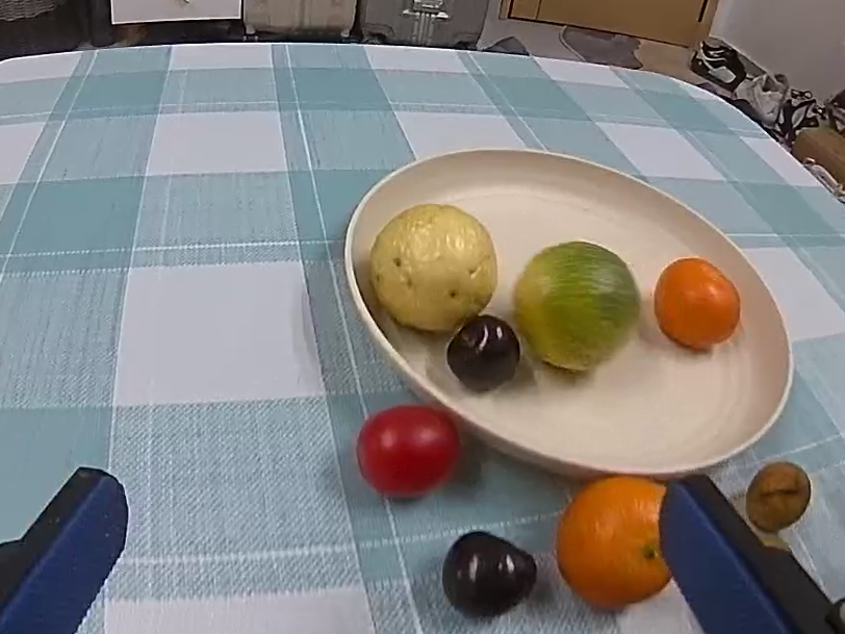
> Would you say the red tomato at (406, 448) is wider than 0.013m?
Yes.
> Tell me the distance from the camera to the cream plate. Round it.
0.23m.
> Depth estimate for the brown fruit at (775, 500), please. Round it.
0.19m.
